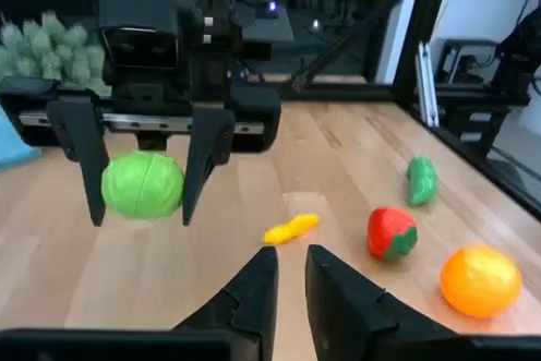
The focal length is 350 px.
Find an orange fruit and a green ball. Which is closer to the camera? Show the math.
Orange fruit: pixel (480, 274), depth: about 25.8 cm
Green ball: pixel (143, 176), depth: about 21.3 cm
Comparison: 21.3 < 25.8
Answer: green ball
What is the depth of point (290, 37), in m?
0.902
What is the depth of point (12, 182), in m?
0.394
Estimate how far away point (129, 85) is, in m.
0.246
